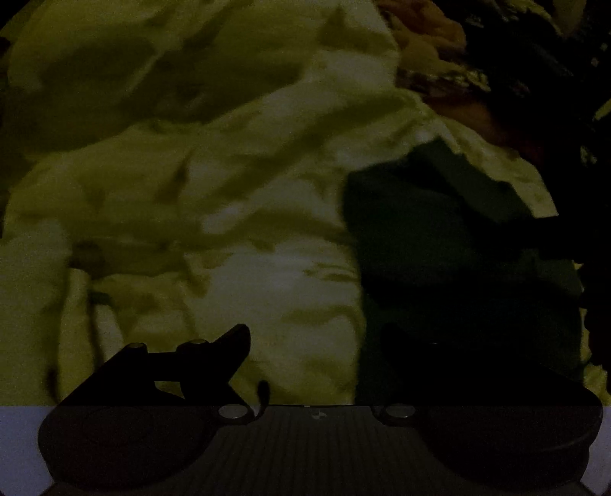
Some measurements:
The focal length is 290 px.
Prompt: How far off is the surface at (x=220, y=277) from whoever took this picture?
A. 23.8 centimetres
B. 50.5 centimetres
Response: A

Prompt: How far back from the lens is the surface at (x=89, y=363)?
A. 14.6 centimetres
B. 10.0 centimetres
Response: A

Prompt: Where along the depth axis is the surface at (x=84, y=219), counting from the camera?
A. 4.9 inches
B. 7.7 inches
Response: B

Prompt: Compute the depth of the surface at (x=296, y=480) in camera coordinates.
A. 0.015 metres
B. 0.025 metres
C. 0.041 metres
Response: C

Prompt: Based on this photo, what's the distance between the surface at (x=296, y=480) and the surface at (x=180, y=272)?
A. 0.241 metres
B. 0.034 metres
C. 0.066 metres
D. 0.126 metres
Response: A

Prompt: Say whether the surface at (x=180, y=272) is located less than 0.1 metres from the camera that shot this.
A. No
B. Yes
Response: A

